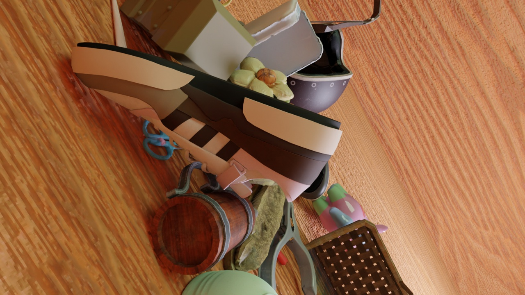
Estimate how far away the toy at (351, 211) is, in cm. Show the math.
Edges: (331, 185), (384, 232)
Real span across the view ≈ 15.7 cm
Span in pixels = √((384 - 331)² + (232 - 185)²) = 71 px
Focal length ≈ 380 px
Distance = focal length · real span / span in pixels = 380 · 15.7 / 71 = 84.0 cm
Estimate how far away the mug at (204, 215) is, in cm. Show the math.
Edges: (233, 191), (171, 270)
Real span across the view ≈ 11.4 cm
Span in pixels = √((233 - 171)² + (270 - 191)²) = 100 px
Distance = focal length · real span / span in pixels = 380 · 11.4 / 100 = 43.3 cm
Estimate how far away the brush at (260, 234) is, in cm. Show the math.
Edges: (275, 183), (241, 270)
Real span across the view ≈ 13.5 cm
Span in pixels = √((275 - 241)² + (270 - 183)²) = 93 px
Distance = focal length · real span / span in pixels = 380 · 13.5 / 93 = 55.2 cm
